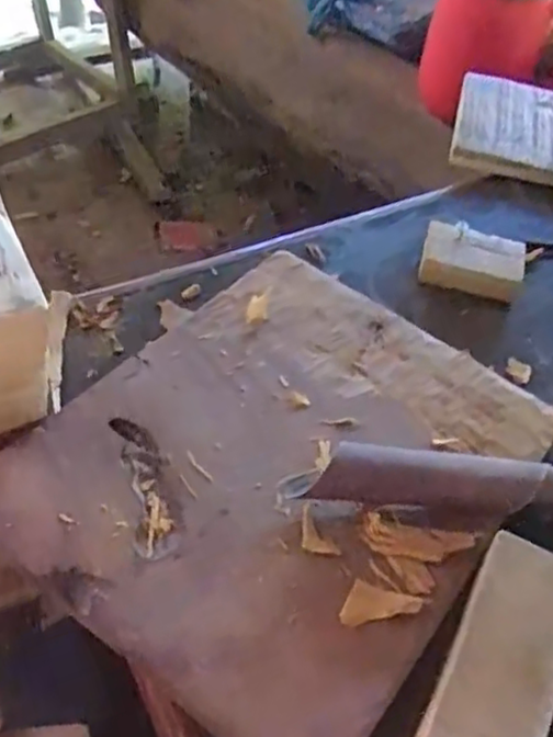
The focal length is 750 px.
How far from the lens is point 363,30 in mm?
1054

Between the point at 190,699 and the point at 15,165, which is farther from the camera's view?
the point at 15,165

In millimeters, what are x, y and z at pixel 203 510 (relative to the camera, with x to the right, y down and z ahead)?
(-38, 73, 393)

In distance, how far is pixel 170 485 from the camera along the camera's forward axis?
1.316 ft

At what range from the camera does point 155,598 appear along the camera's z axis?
365 millimetres

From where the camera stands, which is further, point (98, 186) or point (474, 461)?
point (98, 186)

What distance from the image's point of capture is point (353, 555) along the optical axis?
0.38 metres

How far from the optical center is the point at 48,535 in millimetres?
383

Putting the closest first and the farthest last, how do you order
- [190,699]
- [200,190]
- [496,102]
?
[190,699] < [496,102] < [200,190]

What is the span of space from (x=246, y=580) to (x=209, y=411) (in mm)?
101

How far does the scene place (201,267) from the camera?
1.774 feet

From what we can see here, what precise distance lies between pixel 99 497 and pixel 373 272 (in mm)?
261

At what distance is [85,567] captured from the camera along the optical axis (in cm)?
37.3

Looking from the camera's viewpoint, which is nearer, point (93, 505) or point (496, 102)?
point (93, 505)

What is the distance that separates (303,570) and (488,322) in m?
0.25

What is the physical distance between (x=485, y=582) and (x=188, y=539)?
147 millimetres

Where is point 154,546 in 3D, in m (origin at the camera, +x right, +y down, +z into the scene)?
(-0.061, 0.089, 0.384)

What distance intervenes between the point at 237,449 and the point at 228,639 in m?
0.10

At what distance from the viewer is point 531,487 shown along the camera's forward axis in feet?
1.30

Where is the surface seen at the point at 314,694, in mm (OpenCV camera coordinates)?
(17, 146, 342)

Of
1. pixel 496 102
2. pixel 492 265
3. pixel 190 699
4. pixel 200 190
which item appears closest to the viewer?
pixel 190 699

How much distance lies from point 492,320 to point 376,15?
676mm

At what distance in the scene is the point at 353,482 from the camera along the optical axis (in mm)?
389
